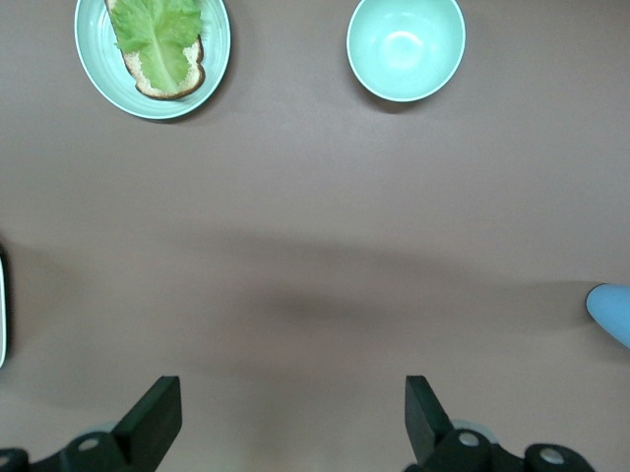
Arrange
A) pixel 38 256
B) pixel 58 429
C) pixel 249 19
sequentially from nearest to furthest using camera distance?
1. pixel 249 19
2. pixel 38 256
3. pixel 58 429

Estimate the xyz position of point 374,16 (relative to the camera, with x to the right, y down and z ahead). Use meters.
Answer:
(0.068, -0.271, 0.457)

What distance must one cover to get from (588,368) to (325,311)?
396 millimetres

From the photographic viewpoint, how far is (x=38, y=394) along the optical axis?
2.005ft

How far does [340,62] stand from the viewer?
493 millimetres

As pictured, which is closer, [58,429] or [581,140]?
[581,140]

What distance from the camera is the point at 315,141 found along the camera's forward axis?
1.685 feet

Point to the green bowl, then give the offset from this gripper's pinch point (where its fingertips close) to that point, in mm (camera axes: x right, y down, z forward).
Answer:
(406, 47), offset (121, -305, 314)

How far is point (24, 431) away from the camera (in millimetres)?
626

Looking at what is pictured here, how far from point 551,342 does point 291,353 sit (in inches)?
15.03

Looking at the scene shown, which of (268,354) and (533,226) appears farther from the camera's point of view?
(268,354)

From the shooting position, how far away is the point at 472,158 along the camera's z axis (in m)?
0.508

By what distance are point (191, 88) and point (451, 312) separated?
1.540 feet

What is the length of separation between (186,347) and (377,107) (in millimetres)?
447

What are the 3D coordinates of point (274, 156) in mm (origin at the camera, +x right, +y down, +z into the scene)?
(-60, -114, 520)

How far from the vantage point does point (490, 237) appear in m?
0.527

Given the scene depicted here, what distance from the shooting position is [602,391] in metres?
0.562

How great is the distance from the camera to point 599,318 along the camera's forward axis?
0.504 meters
